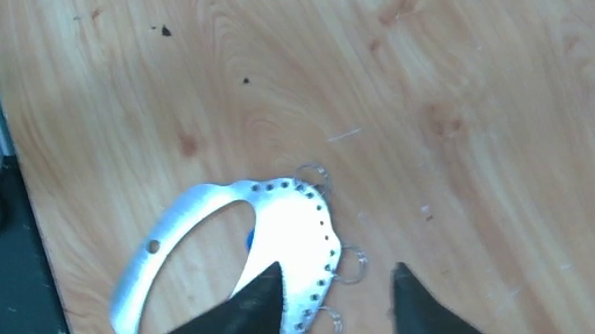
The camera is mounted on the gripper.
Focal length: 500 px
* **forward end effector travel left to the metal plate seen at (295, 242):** 10.4 cm.
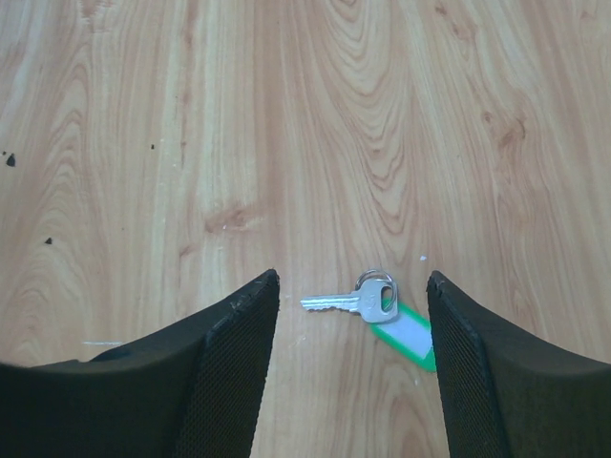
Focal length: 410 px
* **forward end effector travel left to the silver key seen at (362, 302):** 2.9 cm.
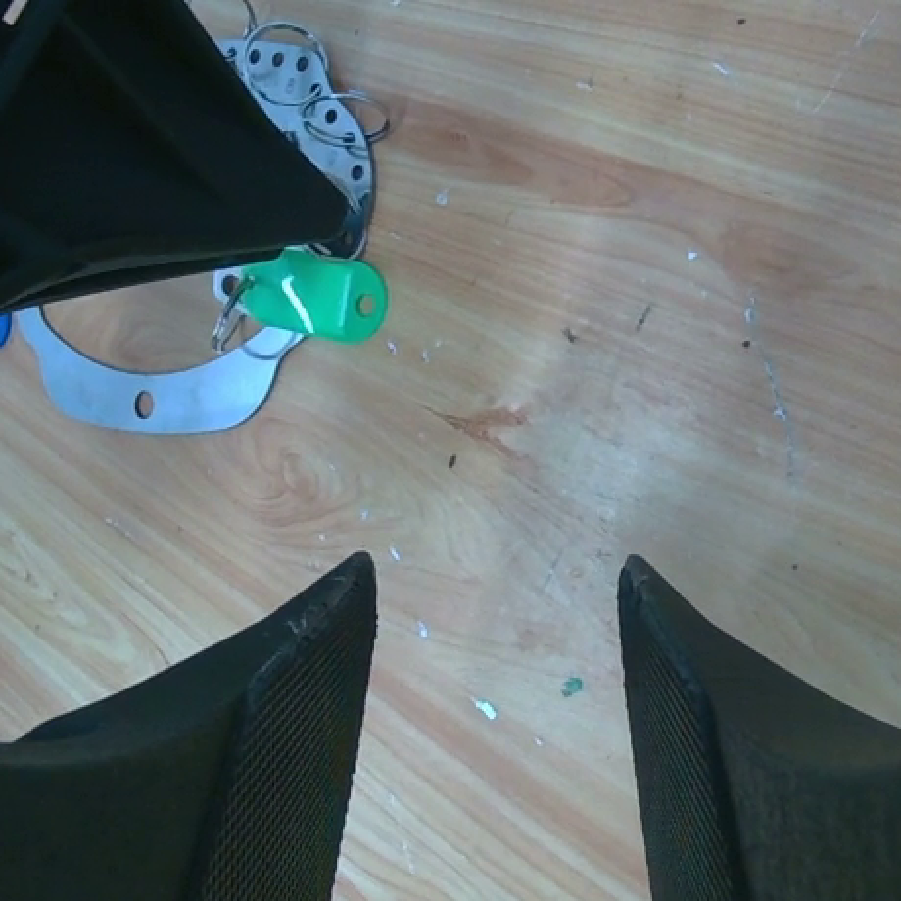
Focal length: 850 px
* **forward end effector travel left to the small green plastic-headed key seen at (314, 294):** 10.2 cm.
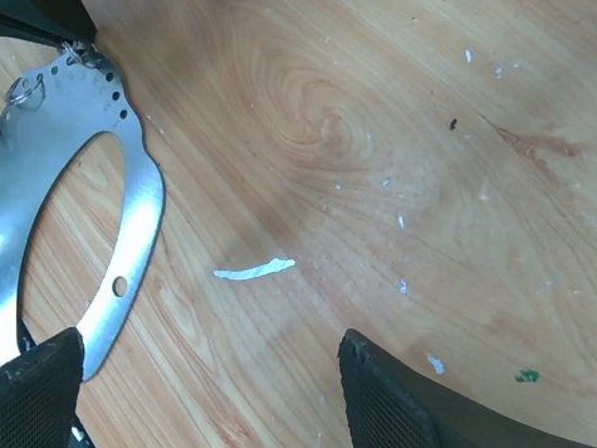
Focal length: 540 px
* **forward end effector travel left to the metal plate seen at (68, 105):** 14.2 cm.
